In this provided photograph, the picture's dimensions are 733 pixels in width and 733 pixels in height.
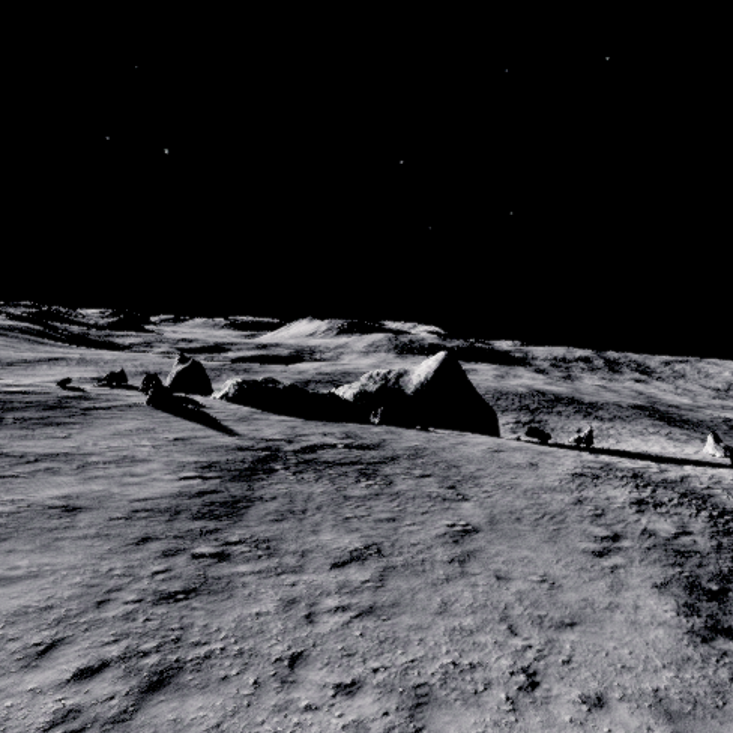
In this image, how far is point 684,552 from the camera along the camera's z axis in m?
15.6

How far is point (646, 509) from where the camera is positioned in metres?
19.3

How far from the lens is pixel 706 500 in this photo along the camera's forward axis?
21543 mm

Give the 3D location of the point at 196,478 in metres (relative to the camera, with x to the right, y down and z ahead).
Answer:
(-6.12, 4.02, 17.02)

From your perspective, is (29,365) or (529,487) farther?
(29,365)

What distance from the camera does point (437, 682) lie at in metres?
8.44

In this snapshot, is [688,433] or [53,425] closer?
[53,425]

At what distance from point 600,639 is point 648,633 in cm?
127

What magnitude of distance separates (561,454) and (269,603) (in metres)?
23.8

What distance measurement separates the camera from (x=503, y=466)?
23.7 m

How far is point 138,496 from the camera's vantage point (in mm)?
14921

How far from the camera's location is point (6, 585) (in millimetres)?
9639

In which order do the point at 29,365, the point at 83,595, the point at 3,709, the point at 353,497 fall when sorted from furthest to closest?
the point at 29,365, the point at 353,497, the point at 83,595, the point at 3,709

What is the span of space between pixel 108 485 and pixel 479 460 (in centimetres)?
1651

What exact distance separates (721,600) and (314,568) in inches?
396

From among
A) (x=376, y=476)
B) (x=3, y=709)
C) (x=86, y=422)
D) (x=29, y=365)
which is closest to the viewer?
(x=3, y=709)

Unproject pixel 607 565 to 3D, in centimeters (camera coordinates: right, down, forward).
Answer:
(659, 549, 1395)

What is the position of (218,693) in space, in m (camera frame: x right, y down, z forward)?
(-2.32, 5.06, 7.57)

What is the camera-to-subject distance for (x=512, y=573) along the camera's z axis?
12.8 metres

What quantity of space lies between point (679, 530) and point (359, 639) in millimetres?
13503

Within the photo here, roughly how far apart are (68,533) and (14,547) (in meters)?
1.19

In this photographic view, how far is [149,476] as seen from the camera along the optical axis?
654 inches

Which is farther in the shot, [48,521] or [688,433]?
[688,433]
